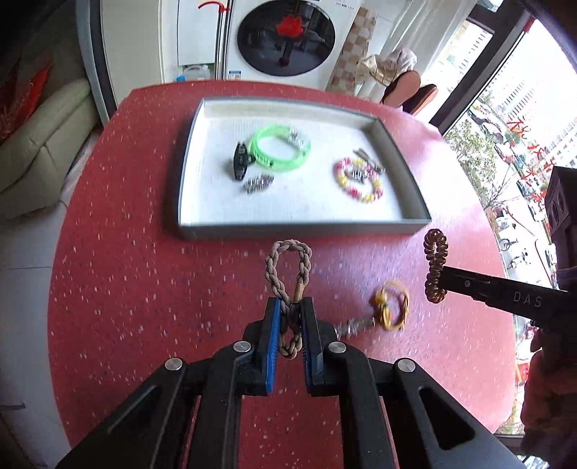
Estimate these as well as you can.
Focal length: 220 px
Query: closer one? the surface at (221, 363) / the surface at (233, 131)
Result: the surface at (221, 363)
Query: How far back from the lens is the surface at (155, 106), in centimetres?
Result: 27.1 cm
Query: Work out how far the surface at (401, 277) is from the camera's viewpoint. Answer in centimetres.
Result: 24.0 cm
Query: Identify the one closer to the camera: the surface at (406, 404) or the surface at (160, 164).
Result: the surface at (406, 404)
